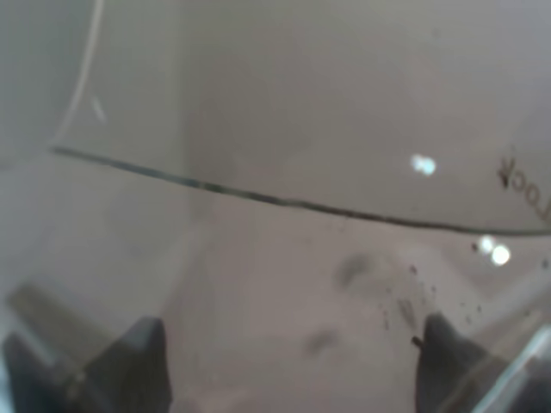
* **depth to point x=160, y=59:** 30cm
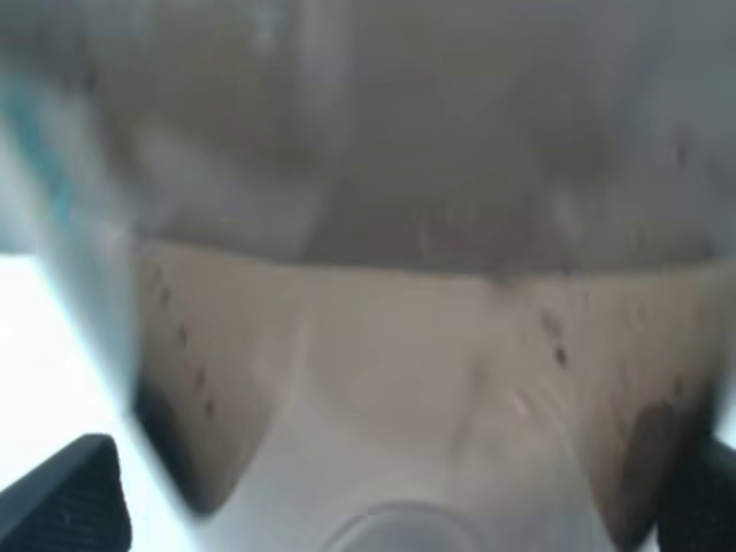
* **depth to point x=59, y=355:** 26cm
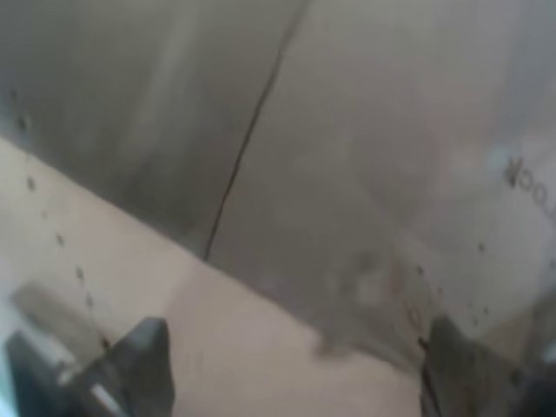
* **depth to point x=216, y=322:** 31cm
